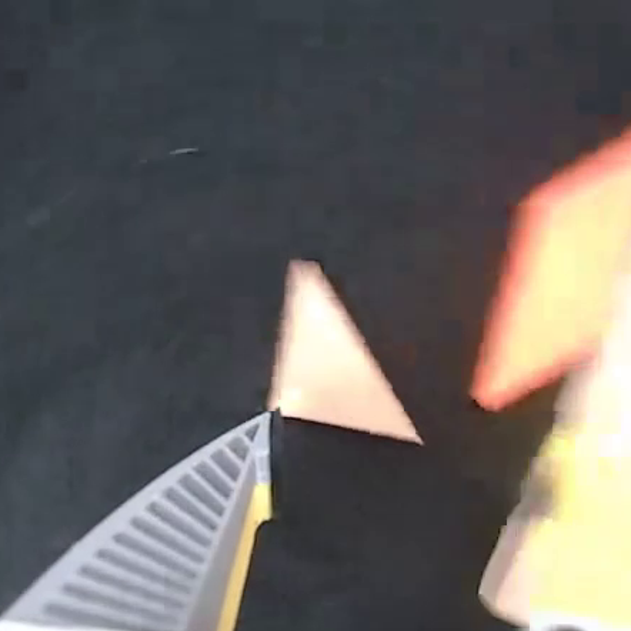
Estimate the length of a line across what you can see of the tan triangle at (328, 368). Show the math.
True span ≈ 2.6 cm
Edge pixels: (268, 403), (366, 347)
Span in pixels = sqrt((366 - 268)^2 + (403 - 347)^2) = 113 px
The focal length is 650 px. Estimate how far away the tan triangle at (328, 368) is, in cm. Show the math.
Depth = focal length * true span / span in pixels = 650 * 2.6 / 113 = 15.0 cm
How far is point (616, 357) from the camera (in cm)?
16.1
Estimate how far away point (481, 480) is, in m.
0.161
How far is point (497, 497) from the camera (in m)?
0.163
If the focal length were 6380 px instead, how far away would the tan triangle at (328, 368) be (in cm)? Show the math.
Depth = focal length * true span / span in pixels = 6380 * 2.6 / 113 = 146.8 cm
